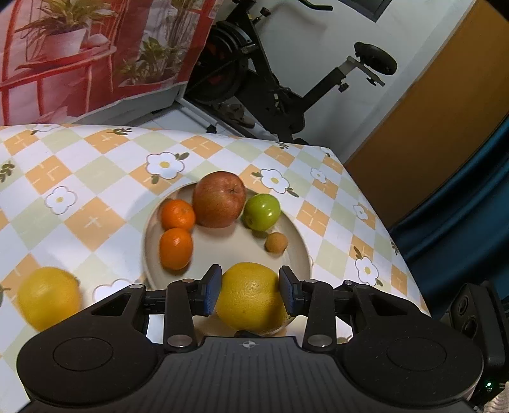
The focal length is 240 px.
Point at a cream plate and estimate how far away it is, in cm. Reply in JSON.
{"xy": [296, 254], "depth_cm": 29.7}
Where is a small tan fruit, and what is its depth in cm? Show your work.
Location: (276, 242)
Opposite edges: (271, 254), (281, 233)
Apparent span = sqrt((281 - 271)^2 + (254 - 233)^2) = 23 px
True span ≈ 2.8 cm
Distance from the camera = focal length * true span / apparent span = 240 * 2.8 / 23 = 29.2 cm
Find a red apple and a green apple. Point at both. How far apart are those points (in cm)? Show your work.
Red apple: at (219, 199), depth ≈ 24.8 cm
Green apple: at (261, 212), depth ≈ 28.2 cm
Gap in the image plane ≈ 4.7 cm
Depth gap = 28.2 - 24.8 = 3.4 cm
Distance = sqrt(gap in the image plane^2 + depth gap^2) = sqrt(4.7^2 + 3.4^2) = 5.8 cm
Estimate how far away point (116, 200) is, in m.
0.25
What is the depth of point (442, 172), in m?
0.61
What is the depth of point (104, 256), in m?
0.21
